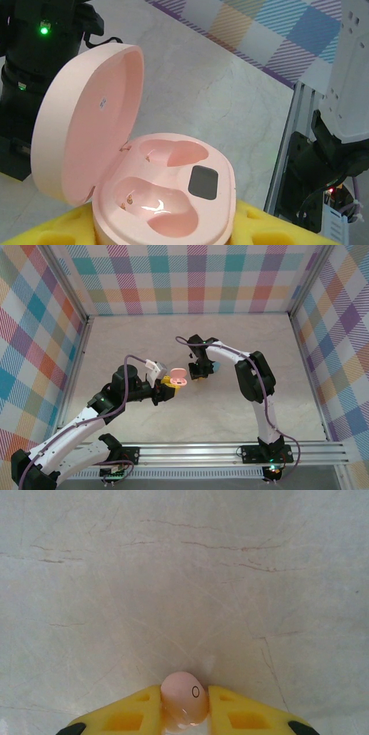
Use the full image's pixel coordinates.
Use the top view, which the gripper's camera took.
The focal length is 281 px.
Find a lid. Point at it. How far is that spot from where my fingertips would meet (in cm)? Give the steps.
Where the fingertips would meet: at (164, 220), depth ≈ 9.3 cm
Lid: at (84, 128), depth ≈ 7.0 cm
Forward = object depth - fingertip depth = 7.0 - 9.3 = -2.3 cm
Right of the fingertips ≈ -2.0 cm
Down from the fingertips ≈ -3.2 cm
Straight-line distance = √(forward² + right² + down²) = √((-2.3)² + (-2.0)² + (-3.2)²) = 4.4 cm
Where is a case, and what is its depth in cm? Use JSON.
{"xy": [166, 213], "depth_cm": 7.8}
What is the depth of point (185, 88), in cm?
54.0
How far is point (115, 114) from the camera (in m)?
0.098
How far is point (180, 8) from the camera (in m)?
0.756
